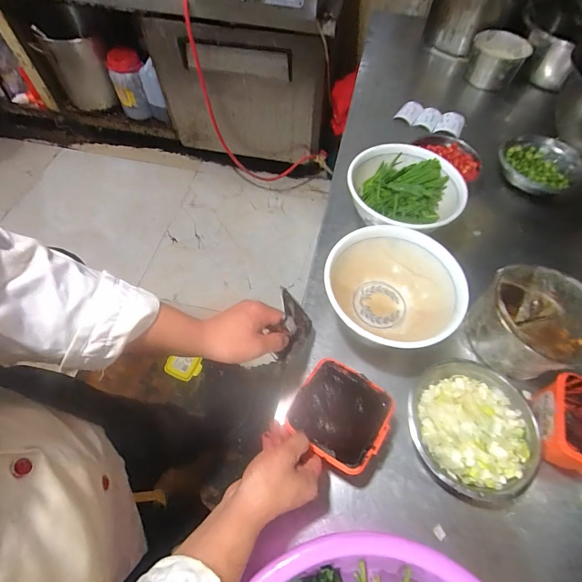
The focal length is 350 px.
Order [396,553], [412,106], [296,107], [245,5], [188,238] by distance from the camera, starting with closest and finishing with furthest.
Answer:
1. [396,553]
2. [412,106]
3. [245,5]
4. [296,107]
5. [188,238]

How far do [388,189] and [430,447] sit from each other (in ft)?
1.563

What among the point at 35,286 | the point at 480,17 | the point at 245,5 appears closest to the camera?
the point at 35,286

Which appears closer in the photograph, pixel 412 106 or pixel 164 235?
pixel 412 106

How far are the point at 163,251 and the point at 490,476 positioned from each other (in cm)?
160.6

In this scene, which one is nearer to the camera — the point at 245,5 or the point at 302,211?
the point at 245,5

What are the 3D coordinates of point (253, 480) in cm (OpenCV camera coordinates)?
(-3.9, 19.6, 35.8)

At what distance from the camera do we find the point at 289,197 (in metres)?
1.833

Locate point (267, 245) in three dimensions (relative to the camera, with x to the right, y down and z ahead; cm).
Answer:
(-11.9, -22.7, 173.1)

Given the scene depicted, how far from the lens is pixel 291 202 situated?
1.832 metres

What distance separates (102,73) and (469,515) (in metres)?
2.099

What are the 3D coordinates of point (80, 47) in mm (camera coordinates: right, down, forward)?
(-939, -1084, 1543)

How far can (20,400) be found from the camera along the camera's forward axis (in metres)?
0.283

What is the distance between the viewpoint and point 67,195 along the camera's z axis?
1.889 metres

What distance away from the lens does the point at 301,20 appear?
3.866 ft

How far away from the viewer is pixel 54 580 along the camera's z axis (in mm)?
235

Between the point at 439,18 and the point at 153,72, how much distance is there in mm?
1164

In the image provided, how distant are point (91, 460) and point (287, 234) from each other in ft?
5.005

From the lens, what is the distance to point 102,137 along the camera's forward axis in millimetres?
1974

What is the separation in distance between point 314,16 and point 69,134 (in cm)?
157.6

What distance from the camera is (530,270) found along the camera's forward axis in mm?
529

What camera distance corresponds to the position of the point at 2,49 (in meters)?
1.750

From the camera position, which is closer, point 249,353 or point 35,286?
point 35,286
